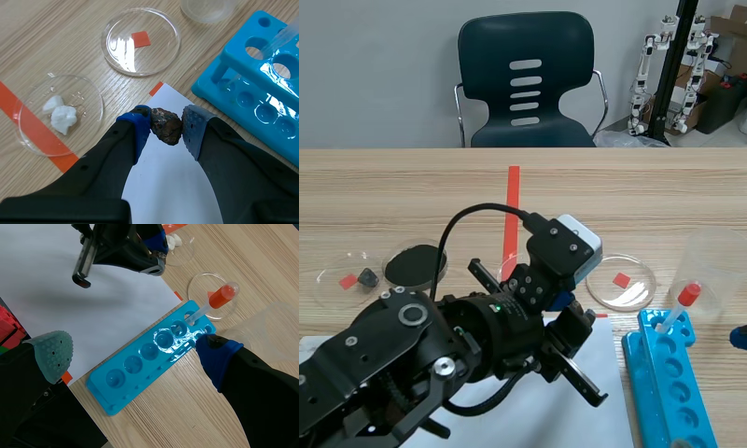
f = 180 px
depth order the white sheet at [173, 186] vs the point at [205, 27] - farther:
the point at [205, 27]
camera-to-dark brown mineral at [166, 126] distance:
4.7 in
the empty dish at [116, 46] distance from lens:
8.5 in
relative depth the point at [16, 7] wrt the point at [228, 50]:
4.5 in
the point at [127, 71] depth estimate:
8.1 in
